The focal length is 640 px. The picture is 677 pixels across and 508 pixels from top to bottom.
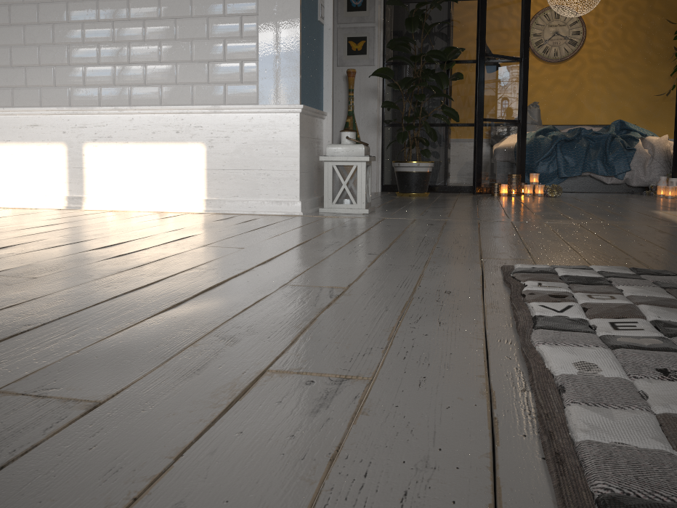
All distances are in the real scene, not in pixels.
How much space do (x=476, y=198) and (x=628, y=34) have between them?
4.34 meters

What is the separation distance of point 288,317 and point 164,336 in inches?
9.7

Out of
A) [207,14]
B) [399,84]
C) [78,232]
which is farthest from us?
[399,84]

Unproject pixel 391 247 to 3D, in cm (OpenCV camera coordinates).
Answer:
(19, -2, 226)

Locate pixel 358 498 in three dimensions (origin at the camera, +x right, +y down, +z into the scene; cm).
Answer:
(2, 22, 59)

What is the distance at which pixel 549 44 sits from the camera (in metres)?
8.11

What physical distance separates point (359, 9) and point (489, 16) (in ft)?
3.94

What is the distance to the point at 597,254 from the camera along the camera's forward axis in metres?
2.11

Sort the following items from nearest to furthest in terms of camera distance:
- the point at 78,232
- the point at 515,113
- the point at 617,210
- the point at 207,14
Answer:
1. the point at 78,232
2. the point at 207,14
3. the point at 617,210
4. the point at 515,113

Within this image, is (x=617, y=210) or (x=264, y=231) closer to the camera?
(x=264, y=231)

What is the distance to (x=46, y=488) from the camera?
608 millimetres

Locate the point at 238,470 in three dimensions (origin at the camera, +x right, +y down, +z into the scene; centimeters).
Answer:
(-10, 21, 64)

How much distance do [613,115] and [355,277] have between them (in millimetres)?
7528

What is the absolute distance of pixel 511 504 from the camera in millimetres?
587

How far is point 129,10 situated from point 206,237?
1.78 meters

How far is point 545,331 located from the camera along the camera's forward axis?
3.50 ft

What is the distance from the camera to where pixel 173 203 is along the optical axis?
3.64m

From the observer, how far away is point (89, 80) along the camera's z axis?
11.9ft

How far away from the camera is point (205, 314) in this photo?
1272mm

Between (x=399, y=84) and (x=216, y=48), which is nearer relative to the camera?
(x=216, y=48)

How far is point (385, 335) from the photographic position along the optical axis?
1.13 m

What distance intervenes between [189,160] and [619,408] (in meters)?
3.14
